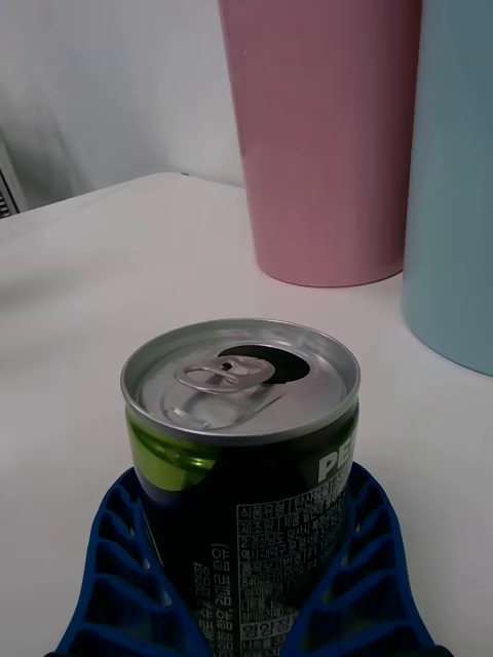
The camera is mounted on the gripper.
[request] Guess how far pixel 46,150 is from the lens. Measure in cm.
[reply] 147.6 cm
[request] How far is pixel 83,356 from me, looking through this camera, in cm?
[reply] 30.3 cm
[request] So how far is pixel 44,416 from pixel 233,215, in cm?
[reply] 36.0 cm
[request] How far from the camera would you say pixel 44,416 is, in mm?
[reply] 252 mm
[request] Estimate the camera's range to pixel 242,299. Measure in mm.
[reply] 339 mm
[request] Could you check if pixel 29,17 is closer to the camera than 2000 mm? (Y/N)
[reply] Y
